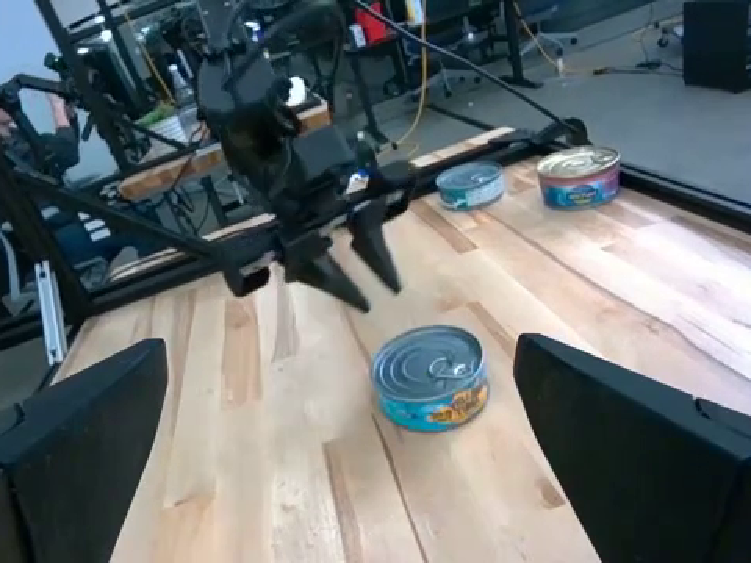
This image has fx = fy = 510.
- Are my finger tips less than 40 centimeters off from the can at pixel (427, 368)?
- yes
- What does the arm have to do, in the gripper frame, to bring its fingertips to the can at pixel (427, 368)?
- right 7.7 centimeters, down 13.4 centimeters, forward 22.8 centimeters
